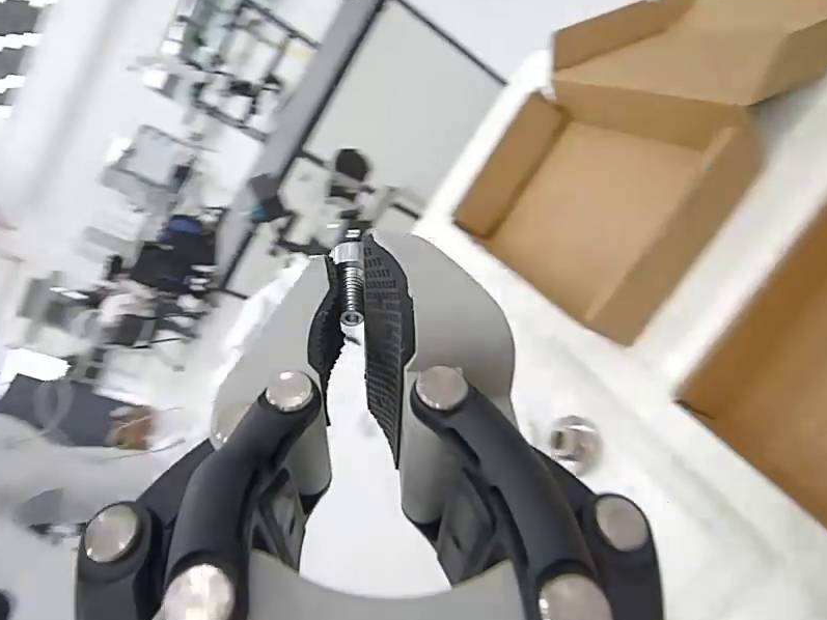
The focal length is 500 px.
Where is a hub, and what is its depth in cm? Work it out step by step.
Position in the image: (574, 438)
Endpoints: (551, 425), (599, 459)
Size in the image = sqrt((599 - 551)^2 + (459 - 425)^2) = 59 px
True size ≈ 5.3 cm
Depth = focal length * true size / size in the image = 500 * 5.3 / 59 = 44.9 cm
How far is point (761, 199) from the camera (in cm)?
42.8
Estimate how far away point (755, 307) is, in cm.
34.1
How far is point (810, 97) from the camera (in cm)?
42.2
